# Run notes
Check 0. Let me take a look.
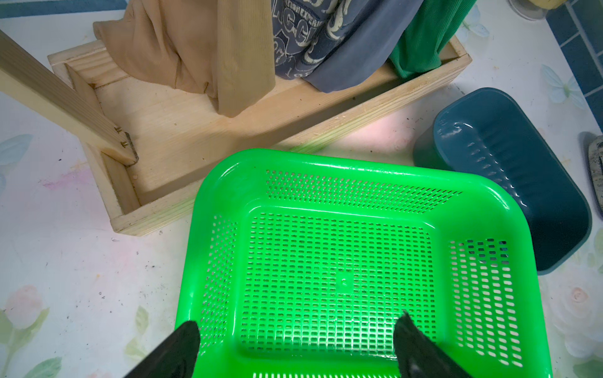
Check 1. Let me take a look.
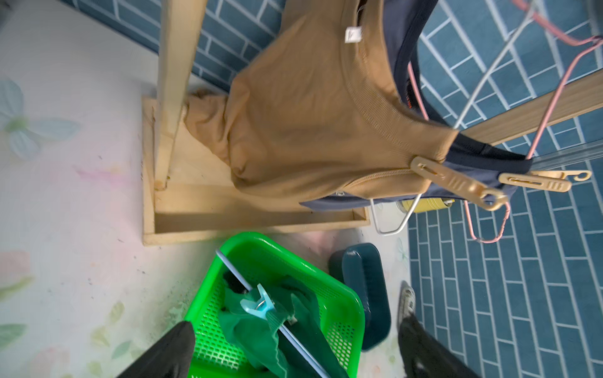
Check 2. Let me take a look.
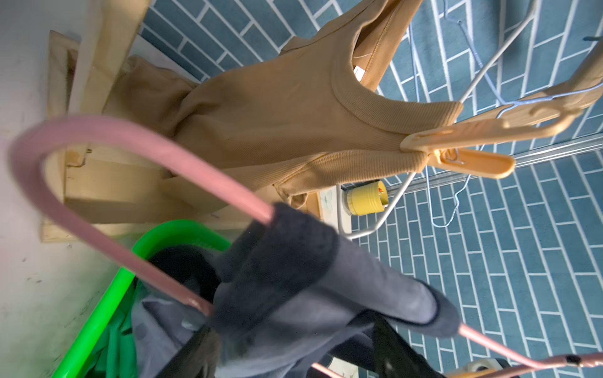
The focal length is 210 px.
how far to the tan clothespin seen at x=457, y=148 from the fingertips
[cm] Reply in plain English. Distance from the fingertips to the tan clothespin seen at x=457, y=148: 12.0 cm.
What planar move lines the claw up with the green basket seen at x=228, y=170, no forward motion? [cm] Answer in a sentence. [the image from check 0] In its own frame, the gripper should go toward the green basket seen at x=228, y=170 by 6.8 cm left and 1.7 cm up.
